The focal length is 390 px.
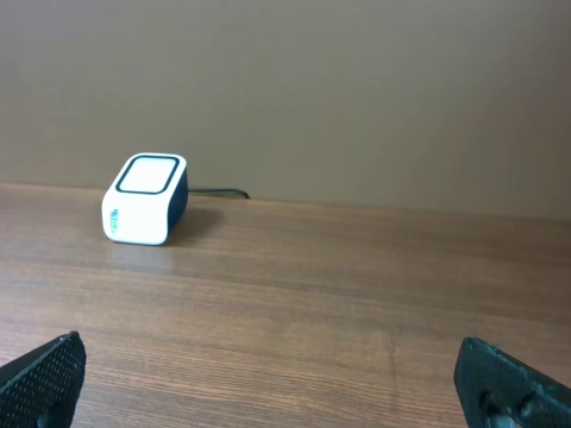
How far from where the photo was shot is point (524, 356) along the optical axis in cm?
34.8

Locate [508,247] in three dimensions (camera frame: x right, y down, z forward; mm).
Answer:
(297, 45, 524)

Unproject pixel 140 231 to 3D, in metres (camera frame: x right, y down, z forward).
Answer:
(-0.186, 0.022, 0.489)

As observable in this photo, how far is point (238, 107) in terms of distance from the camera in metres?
0.576

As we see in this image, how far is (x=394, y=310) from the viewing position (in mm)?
398

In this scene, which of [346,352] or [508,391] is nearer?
[508,391]

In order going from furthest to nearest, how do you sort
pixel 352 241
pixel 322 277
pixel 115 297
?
pixel 352 241, pixel 322 277, pixel 115 297

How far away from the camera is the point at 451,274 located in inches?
18.25

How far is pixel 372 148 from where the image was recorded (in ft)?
1.918

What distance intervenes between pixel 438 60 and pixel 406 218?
225 millimetres

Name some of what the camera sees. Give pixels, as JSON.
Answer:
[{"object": "dark cable", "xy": [227, 190]}]

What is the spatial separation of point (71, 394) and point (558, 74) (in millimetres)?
631

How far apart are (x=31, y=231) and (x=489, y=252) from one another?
24.44 inches

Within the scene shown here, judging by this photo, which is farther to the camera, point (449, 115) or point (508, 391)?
point (449, 115)

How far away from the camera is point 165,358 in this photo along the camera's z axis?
32.8cm

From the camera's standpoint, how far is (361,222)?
575 millimetres

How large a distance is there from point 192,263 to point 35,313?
0.555ft

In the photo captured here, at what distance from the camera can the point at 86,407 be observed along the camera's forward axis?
0.925 ft
